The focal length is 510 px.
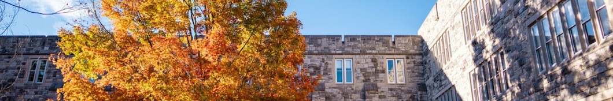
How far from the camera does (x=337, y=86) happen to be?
20266mm

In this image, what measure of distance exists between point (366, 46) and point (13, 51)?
14.5m

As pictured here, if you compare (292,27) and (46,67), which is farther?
(46,67)

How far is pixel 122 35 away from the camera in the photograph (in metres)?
11.1

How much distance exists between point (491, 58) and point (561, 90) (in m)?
3.33

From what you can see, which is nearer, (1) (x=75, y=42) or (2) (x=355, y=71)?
(1) (x=75, y=42)

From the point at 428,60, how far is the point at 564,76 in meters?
9.52

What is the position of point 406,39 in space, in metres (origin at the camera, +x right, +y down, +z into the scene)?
(4.12, -0.45, 21.08)

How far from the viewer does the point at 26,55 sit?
21203 millimetres

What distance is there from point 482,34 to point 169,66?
8.53m

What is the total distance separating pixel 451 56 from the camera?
55.7 ft

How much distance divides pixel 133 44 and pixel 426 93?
12.5m

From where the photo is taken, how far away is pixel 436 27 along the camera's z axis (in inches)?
742

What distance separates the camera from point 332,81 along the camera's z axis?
20359mm

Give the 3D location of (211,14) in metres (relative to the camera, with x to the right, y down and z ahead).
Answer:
(-2.11, -0.80, 11.35)

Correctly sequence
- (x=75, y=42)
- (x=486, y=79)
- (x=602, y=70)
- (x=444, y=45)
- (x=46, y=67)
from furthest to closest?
1. (x=46, y=67)
2. (x=444, y=45)
3. (x=486, y=79)
4. (x=75, y=42)
5. (x=602, y=70)

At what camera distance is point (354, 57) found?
2077 centimetres

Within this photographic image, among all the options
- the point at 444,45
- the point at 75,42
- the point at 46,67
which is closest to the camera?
the point at 75,42

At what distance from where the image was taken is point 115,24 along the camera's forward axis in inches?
439

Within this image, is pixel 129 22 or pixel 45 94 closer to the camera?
pixel 129 22

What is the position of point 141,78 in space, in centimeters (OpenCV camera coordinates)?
(-331, 56, 1023)

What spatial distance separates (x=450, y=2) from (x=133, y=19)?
1031 centimetres

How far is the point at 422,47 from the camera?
825 inches
